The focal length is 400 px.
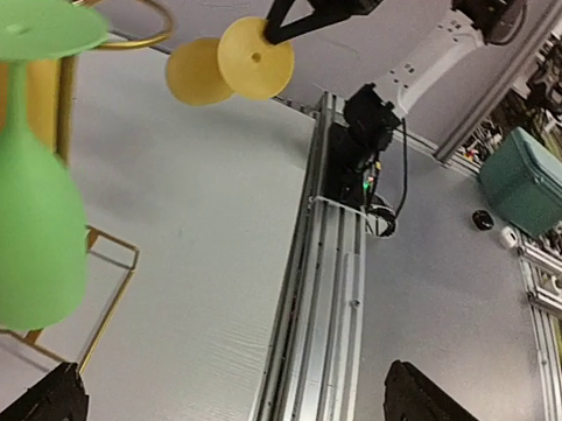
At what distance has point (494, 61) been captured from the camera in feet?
2.28

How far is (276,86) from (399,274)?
380mm

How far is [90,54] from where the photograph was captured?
640 mm

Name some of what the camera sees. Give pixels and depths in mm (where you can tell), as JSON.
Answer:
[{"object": "aluminium rail", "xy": [325, 320], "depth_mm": 497}, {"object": "green box", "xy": [529, 180], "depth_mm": 743}, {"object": "green glass", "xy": [22, 226]}]

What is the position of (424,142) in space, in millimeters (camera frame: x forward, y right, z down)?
(869, 334, -151)

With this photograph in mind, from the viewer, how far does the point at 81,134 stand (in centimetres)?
52.6

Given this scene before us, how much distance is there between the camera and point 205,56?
385 millimetres

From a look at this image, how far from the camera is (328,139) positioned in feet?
2.40

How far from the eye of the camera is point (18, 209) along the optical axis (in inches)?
6.07

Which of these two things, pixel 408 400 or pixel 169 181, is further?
pixel 169 181

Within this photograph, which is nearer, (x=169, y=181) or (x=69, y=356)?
(x=69, y=356)

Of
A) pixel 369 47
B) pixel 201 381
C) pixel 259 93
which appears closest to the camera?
pixel 259 93

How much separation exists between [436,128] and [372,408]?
0.63 m

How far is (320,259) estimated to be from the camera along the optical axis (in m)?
0.56

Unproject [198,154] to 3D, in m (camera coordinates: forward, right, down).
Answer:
(0.597, -0.126, -0.086)

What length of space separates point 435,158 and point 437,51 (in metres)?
0.37

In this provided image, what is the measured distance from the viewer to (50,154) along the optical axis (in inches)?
6.58

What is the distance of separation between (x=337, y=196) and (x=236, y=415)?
0.38 metres
